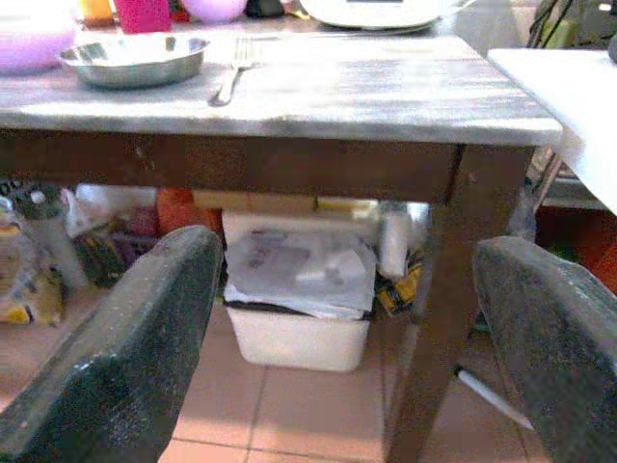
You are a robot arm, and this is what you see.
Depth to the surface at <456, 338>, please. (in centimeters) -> 47.1
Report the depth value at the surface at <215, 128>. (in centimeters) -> 33.4
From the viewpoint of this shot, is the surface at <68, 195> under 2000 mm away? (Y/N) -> Y.
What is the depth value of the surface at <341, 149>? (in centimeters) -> 34.5
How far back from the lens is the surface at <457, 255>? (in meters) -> 0.402
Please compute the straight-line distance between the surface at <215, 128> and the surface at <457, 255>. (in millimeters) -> 269
